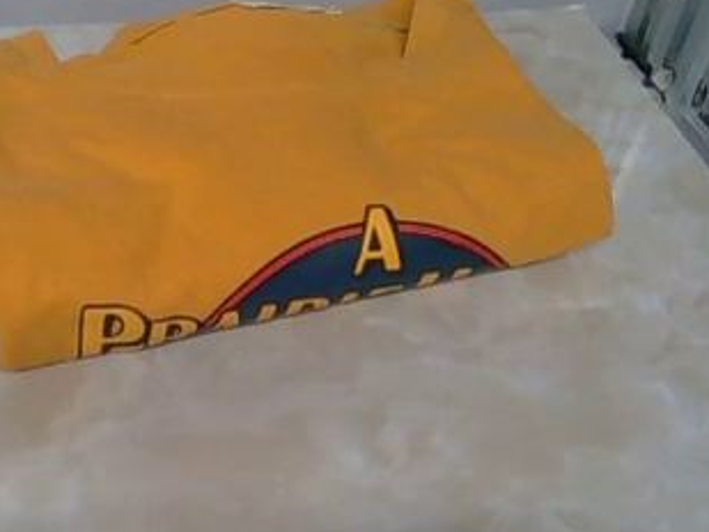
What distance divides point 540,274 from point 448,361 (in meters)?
0.06

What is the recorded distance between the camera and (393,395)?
11.73 inches

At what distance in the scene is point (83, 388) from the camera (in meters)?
0.28

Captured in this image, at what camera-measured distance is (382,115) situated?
1.137ft

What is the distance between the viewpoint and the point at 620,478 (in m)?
0.28

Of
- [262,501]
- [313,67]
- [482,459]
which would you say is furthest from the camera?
[313,67]

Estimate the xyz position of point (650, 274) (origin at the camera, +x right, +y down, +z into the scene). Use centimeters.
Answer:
(11.0, 0.4, 36.2)

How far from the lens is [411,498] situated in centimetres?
26.7

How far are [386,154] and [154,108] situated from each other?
0.08 m

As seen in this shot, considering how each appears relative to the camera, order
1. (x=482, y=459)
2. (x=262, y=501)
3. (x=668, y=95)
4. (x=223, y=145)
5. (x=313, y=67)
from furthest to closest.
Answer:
(x=668, y=95) → (x=313, y=67) → (x=223, y=145) → (x=482, y=459) → (x=262, y=501)

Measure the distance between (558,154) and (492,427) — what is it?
0.11 m

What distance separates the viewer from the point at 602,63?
0.49 metres

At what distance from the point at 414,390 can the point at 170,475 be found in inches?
3.40

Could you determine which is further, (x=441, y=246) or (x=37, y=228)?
(x=441, y=246)

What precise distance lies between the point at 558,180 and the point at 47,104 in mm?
184

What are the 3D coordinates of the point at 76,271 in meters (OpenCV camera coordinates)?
(-0.084, 0.001, 0.268)

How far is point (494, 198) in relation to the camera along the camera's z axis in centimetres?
33.0

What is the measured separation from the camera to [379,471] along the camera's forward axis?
0.899 ft

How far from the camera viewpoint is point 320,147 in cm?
31.9

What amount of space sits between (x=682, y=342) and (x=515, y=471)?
3.59 inches

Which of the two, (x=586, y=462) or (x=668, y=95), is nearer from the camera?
(x=586, y=462)

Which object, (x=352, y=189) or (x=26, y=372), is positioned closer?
(x=26, y=372)

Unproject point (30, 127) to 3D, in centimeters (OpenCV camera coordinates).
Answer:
(-11.3, -4.9, 31.1)
